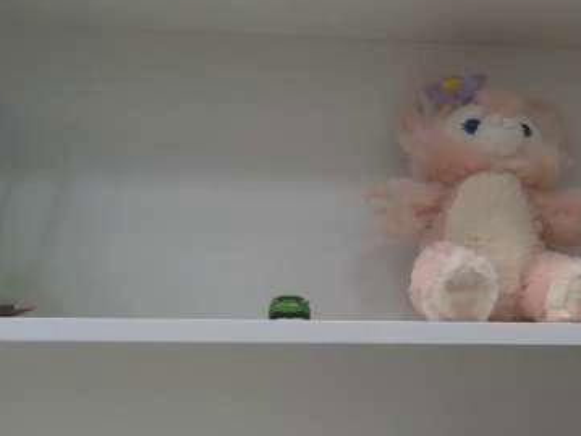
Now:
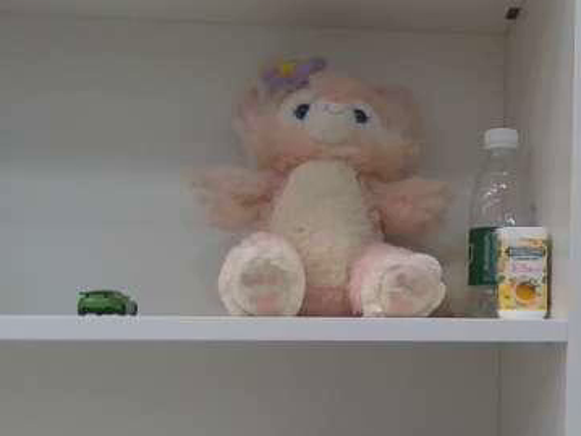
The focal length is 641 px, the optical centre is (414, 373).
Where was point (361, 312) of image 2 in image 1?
[542, 317]
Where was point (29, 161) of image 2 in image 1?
[196, 172]
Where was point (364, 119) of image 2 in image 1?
[529, 132]
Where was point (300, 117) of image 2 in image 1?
[469, 131]
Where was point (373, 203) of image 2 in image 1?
[536, 213]
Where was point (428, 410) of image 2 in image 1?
[565, 412]
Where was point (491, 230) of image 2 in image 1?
out of view
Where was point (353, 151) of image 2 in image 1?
[522, 164]
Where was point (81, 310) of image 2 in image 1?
[273, 314]
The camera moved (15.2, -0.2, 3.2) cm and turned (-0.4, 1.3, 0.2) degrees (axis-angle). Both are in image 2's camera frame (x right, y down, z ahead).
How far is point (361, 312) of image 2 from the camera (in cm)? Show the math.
Same point in image 1: (542, 317)
Lens distortion: small
Corrected for the turn = (542, 317) rotated by (0.4, -1.3, -0.2) degrees = (527, 312)
Parallax in x = 527 - 361 = 166 px
Pixels from centre = 527 - 414 = 113 px
Depth = (focal length * move right - pixels from centre * move ahead) / parallax = (641 * 15.2 - 113 * 3.2) / 166 = (9743.2 - 361.6) / 166 = 9381.6 / 166 = 56.5 cm
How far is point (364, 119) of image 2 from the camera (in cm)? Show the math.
Same point in image 1: (529, 132)
Lens distortion: small
Corrected for the turn = (529, 132) rotated by (0.4, -1.3, -0.2) degrees = (513, 127)
Parallax in x = 513 - 364 = 149 px
Pixels from centre = 513 - 414 = 99 px
Depth = (focal length * move right - pixels from centre * move ahead) / parallax = (641 * 15.2 - 99 * 3.2) / 149 = (9743.2 - 316.8) / 149 = 9426.4 / 149 = 63.3 cm
